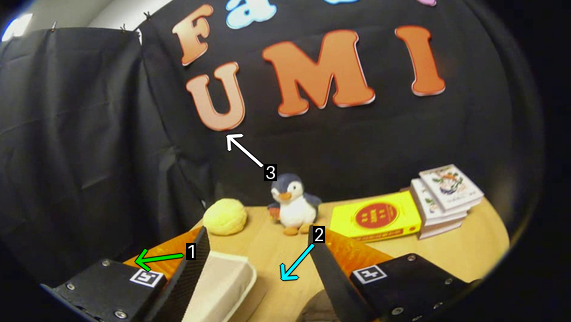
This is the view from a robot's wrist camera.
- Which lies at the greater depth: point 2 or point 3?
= point 3
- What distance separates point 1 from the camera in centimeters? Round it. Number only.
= 8
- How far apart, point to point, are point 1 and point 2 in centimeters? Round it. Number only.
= 45
